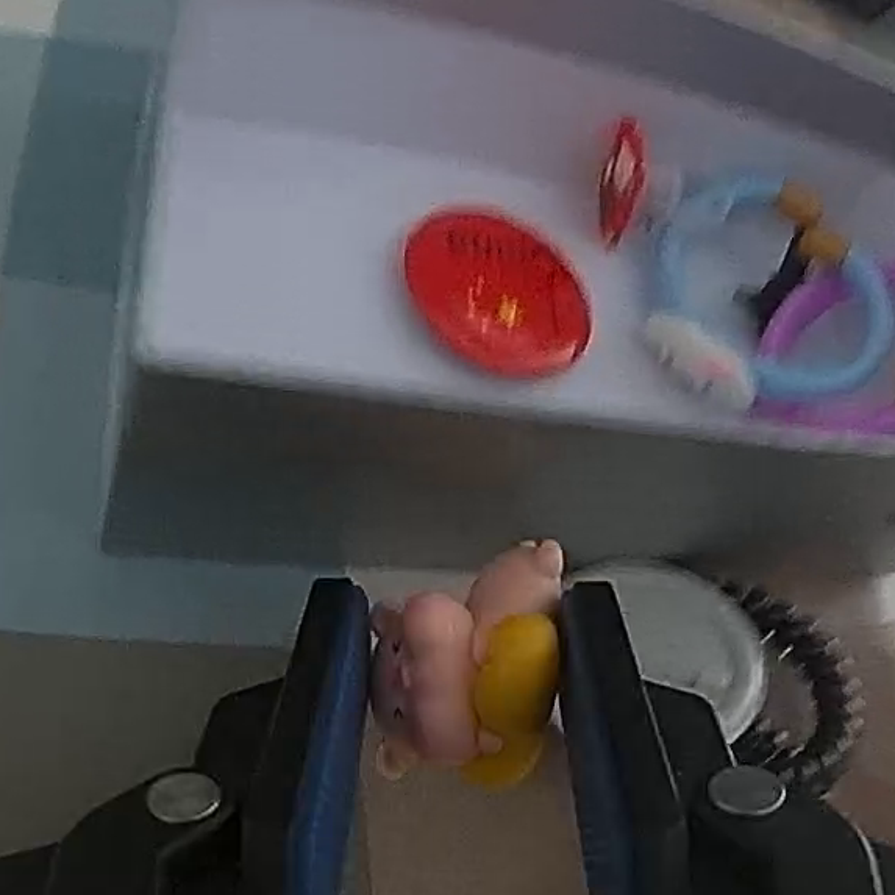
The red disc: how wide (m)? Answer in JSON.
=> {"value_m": 0.042}
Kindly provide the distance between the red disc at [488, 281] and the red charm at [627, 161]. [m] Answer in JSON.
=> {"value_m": 0.044}
